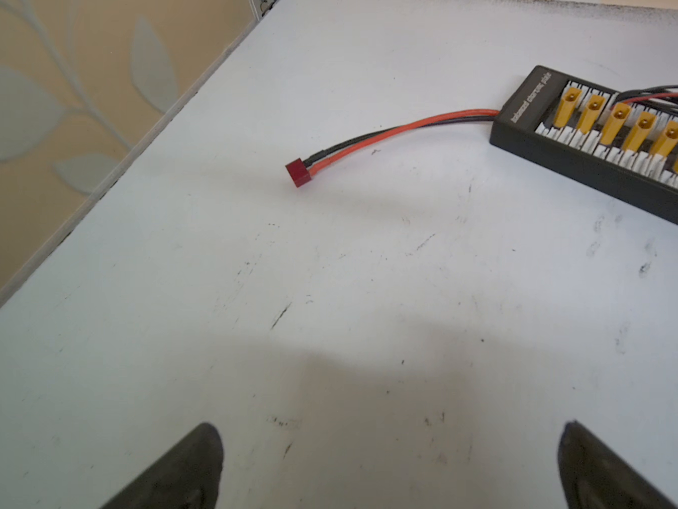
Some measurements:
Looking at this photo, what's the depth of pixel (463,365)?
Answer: 14.2 cm.
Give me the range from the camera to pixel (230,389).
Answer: 15.8 cm.
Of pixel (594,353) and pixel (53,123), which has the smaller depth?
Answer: Pixel (594,353).
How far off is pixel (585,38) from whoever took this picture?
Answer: 25.0 cm.
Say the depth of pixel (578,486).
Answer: 7.6 cm.
